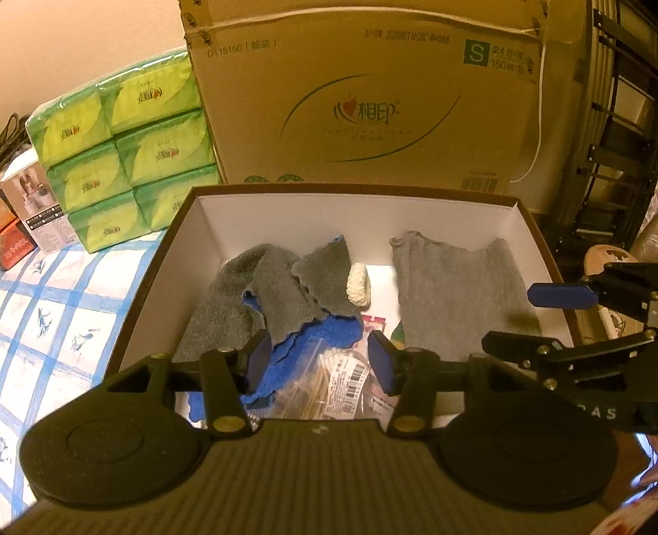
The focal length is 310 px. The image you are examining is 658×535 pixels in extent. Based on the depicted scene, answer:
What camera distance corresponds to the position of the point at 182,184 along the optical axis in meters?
0.40

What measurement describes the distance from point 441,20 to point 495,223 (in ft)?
0.72

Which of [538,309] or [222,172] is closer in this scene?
[538,309]

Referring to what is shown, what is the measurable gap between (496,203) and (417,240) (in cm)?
9.4

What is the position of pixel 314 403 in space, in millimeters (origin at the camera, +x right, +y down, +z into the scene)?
(-5, 112, 225)

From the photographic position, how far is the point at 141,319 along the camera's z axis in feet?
0.68

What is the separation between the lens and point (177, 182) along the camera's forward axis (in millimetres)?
389

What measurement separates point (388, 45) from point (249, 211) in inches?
8.81

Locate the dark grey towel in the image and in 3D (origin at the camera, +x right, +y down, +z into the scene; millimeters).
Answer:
(254, 283), at (-65, 22, 301)

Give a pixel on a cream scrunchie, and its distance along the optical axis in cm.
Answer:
(357, 283), 30.1 cm

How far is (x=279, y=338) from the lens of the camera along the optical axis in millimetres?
263

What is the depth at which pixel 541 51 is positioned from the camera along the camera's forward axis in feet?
0.69

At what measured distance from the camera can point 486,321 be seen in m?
0.26

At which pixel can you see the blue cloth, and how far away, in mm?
(330, 334), 279 mm

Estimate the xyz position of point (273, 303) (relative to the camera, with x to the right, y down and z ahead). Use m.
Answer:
(-0.045, 0.040, 0.287)

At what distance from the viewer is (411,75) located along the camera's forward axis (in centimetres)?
26.6

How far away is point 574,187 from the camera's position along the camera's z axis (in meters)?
0.61

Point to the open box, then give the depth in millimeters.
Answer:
[529,224], 246 millimeters

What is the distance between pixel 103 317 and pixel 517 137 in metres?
0.57

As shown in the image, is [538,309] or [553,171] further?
[553,171]

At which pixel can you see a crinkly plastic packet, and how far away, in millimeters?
(330, 387), 224 millimeters

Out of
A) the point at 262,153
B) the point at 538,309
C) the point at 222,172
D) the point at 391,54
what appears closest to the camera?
the point at 538,309
